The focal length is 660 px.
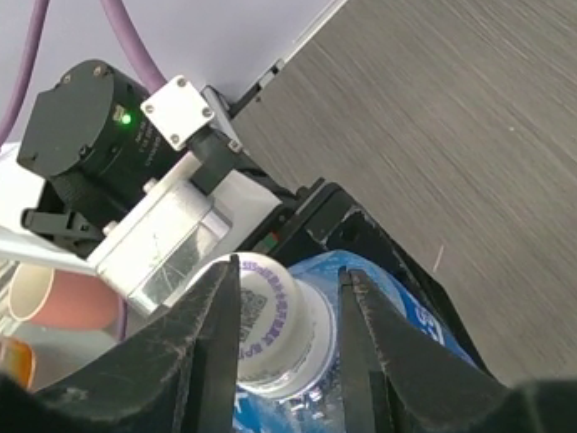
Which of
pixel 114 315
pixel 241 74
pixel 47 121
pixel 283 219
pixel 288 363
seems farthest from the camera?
pixel 241 74

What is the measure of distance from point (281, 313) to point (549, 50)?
482 mm

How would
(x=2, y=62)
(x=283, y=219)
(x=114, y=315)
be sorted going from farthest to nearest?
(x=114, y=315) → (x=2, y=62) → (x=283, y=219)

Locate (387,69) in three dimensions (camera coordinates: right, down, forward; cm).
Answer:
(9.9, -14.7, 65.0)

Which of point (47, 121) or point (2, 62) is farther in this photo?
point (2, 62)

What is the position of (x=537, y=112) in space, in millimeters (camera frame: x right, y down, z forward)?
(206, -86, 534)

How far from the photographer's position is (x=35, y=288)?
74.4 centimetres

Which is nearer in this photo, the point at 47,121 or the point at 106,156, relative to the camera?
the point at 106,156

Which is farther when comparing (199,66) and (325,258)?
(199,66)

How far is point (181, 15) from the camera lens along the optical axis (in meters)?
0.738

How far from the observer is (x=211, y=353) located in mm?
95

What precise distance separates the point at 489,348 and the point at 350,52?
346mm

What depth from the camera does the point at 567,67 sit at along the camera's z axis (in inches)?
20.88

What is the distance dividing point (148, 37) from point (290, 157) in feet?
0.725

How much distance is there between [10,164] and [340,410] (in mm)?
296

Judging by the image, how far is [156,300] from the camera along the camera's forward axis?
8.24 inches

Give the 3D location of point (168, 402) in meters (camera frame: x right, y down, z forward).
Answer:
(-0.013, 0.020, 0.073)

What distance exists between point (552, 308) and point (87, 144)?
36.0 cm

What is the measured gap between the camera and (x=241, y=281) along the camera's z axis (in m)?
0.151

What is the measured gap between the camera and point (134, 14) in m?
0.717

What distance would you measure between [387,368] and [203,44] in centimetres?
73.5

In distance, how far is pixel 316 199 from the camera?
252 mm

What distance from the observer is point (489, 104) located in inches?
22.26
